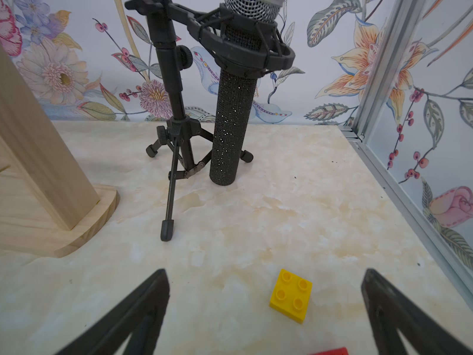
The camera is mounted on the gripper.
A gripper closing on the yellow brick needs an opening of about 3 cm.
